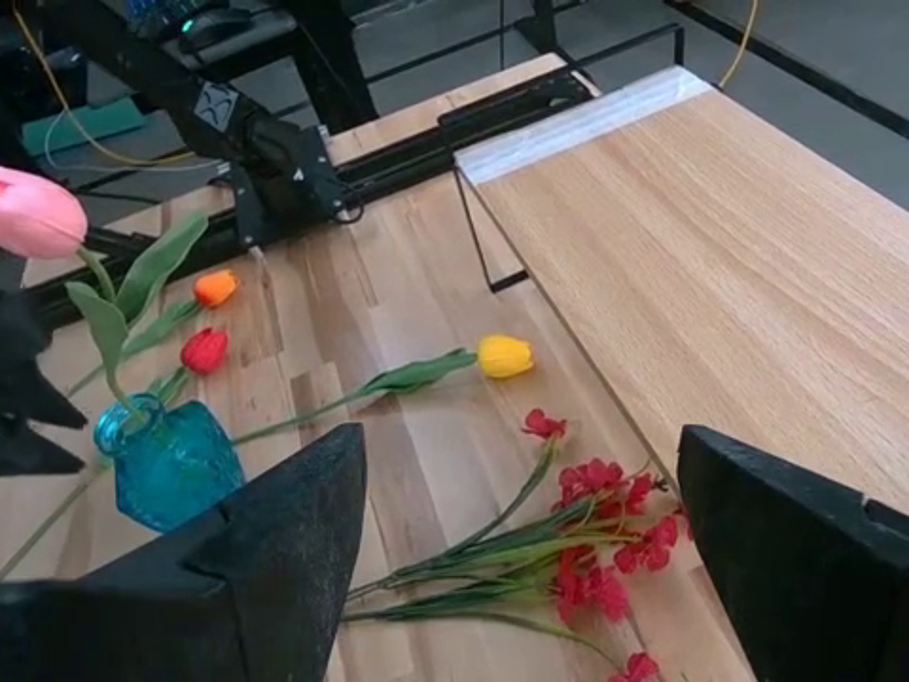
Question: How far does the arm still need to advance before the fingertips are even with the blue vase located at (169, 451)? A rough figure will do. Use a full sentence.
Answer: In the pointing direction, the distance still to close between the jaws and the blue vase located at (169, 451) is 26 cm.

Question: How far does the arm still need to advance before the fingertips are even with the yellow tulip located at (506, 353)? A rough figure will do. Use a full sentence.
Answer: In the pointing direction, the distance still to close between the jaws and the yellow tulip located at (506, 353) is 36 cm.

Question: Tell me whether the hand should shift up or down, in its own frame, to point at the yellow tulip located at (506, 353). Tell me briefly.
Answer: Move the gripper down.

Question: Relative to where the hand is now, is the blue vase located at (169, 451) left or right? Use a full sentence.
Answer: To center on the blue vase located at (169, 451), the arm must translate left.

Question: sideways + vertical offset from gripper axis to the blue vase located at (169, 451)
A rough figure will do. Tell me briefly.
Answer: Move 21 cm left and 16 cm down.

